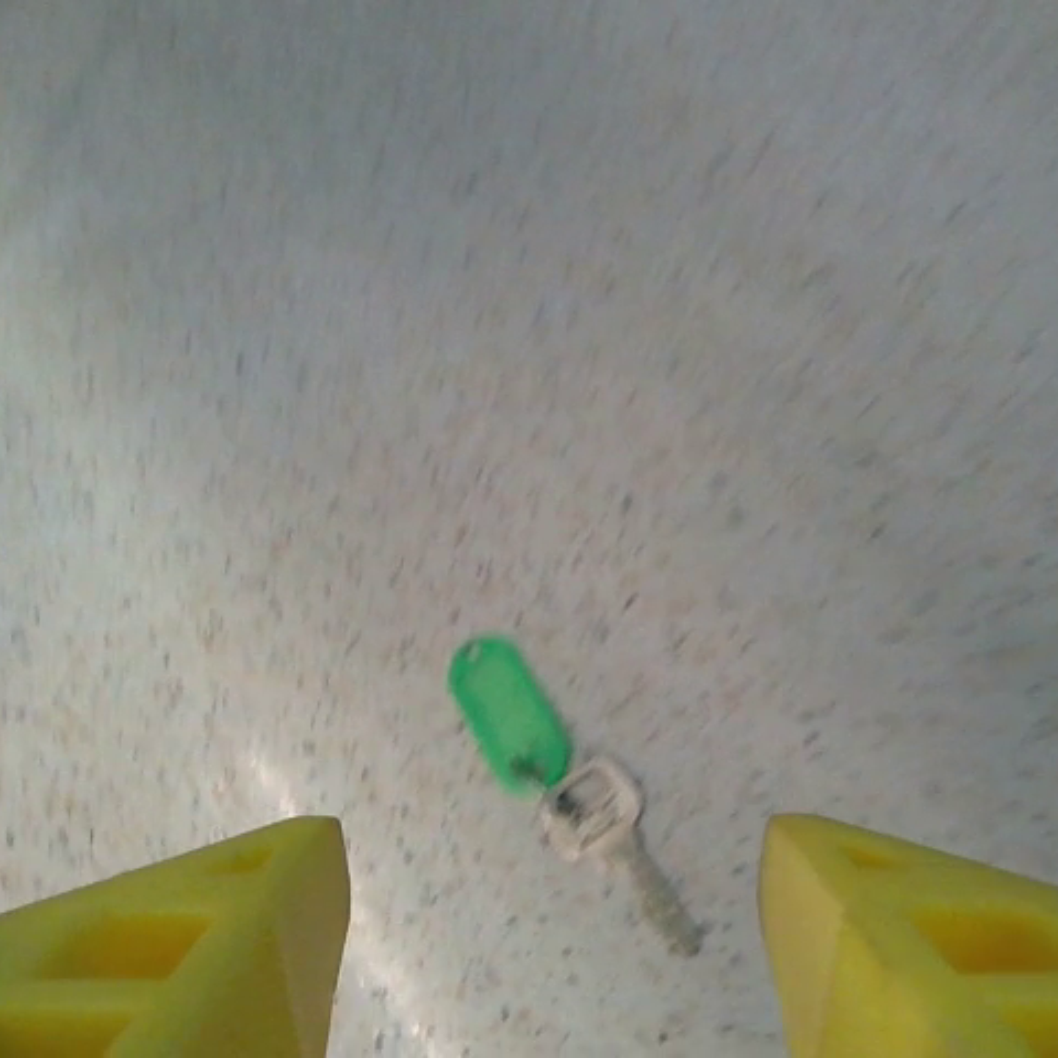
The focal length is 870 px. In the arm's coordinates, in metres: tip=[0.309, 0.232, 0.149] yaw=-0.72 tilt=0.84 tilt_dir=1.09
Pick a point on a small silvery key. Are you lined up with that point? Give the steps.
Small silvery key: at (618, 838)
Where the gripper would land if lowered straight down: (693, 850)
Gap right in the image: about -0.020 m
Gap up in the image: about 0.003 m
Image right, in the arm's axes = (cos(yaw), sin(yaw)) = (cos(-0.72), sin(-0.72)) = (0.752, -0.659)
Image up, in the arm's axes = (-sin(yaw), cos(yaw)) = (0.659, 0.752)
Move = gap right * image right + gap up * image up = -0.020 * (0.752, -0.659) + 0.003 * (0.659, 0.752) = (-0.013, 0.015) m
New position = tip + move = (0.309, 0.232) + (-0.013, 0.015) = (0.296, 0.247) m
Length of the move = sqrt((-0.013)^2 + 0.015^2) = 0.01985 m
Lined up (within 0.02 m)? 0.01985 < 0.02, so yes
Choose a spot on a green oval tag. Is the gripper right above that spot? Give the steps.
Green oval tag: at (505, 710)
Where the gripper would land if lowered straight down: (693, 850)
Gap right in the image: about -0.050 m
Gap up in the image: about 0.037 m
Image right, in the arm's axes = (cos(yaw), sin(yaw)) = (cos(-0.72), sin(-0.72)) = (0.752, -0.659)
Image up, in the arm's axes = (-sin(yaw), cos(yaw)) = (0.659, 0.752)
Move = gap right * image right + gap up * image up = -0.050 * (0.752, -0.659) + 0.037 * (0.659, 0.752) = (-0.013, 0.061) m
New position = tip + move = (0.309, 0.232) + (-0.013, 0.061) = (0.296, 0.293) m
Length of the move = sqrt((-0.013)^2 + 0.061^2) = 0.062 m
Lined up (within 0.02 m)? 0.062 >= 0.02, so no
